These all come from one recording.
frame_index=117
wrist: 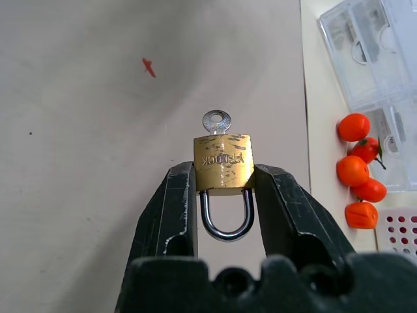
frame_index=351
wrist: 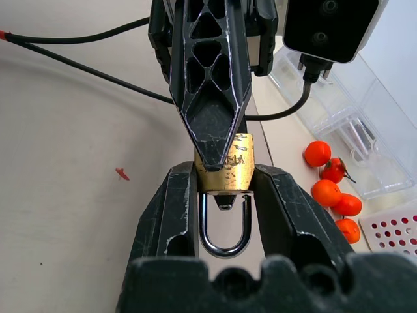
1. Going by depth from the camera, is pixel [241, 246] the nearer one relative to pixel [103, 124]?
yes
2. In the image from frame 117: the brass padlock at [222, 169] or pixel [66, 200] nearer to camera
the brass padlock at [222, 169]
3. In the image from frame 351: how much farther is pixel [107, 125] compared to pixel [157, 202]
around 6.3 inches
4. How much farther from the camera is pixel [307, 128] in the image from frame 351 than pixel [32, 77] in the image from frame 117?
14.8 inches
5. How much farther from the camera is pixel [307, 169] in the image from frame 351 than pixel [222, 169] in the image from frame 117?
13.7 inches
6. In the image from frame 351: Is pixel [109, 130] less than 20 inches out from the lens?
yes
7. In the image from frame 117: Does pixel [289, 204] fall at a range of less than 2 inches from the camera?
no
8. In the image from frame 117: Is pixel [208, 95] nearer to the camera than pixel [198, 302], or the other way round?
pixel [198, 302]
